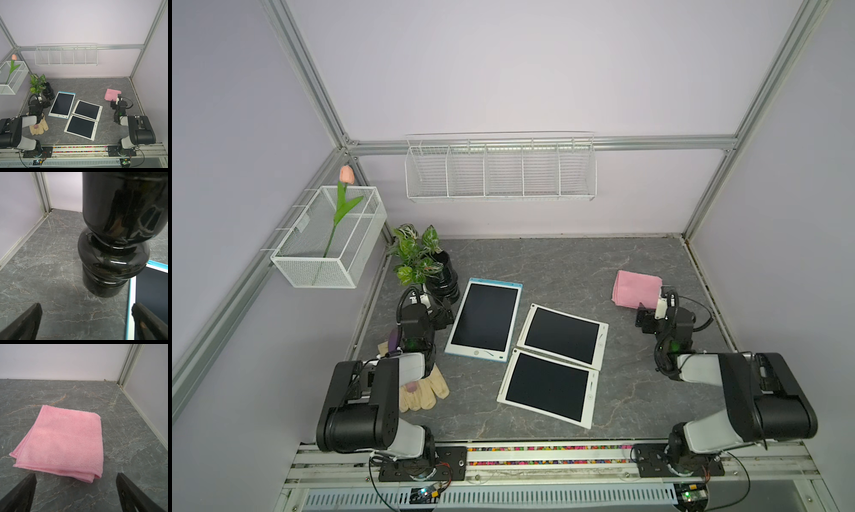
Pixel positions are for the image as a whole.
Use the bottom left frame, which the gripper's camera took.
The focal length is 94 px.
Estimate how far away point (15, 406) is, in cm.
26.7
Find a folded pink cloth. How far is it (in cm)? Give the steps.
Pixel: (63, 442)
Edge pixels: (26, 434), (103, 450)
Size in pixels = sqrt((103 - 26)^2 + (450 - 434)^2) = 79 px
True size ≈ 16.4 cm
Distance = focal length * true size / size in pixels = 94 * 16.4 / 79 = 19.5 cm
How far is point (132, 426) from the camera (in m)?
0.245
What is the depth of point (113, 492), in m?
0.151
